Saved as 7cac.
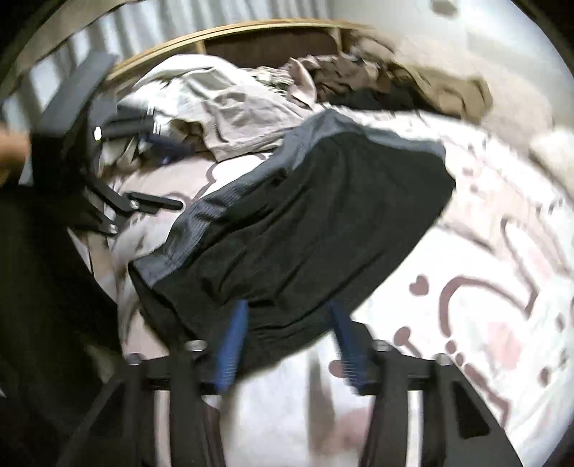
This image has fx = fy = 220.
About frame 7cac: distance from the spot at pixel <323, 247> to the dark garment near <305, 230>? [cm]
2.6 centimeters.

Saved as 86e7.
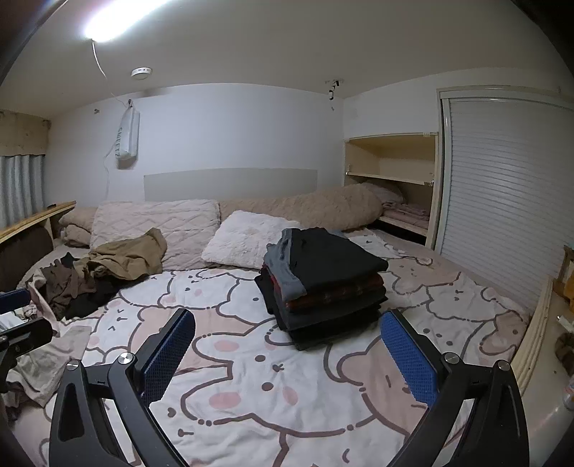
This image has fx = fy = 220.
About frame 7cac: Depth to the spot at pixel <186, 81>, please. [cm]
34.7 centimeters.

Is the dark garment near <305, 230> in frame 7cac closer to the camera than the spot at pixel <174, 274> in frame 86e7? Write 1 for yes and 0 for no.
1

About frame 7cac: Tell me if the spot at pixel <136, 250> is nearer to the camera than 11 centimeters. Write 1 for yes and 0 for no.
0

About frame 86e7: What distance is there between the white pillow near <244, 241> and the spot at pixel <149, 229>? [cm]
46.2 centimeters.

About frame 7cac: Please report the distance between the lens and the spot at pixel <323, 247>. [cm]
19.8 centimeters.

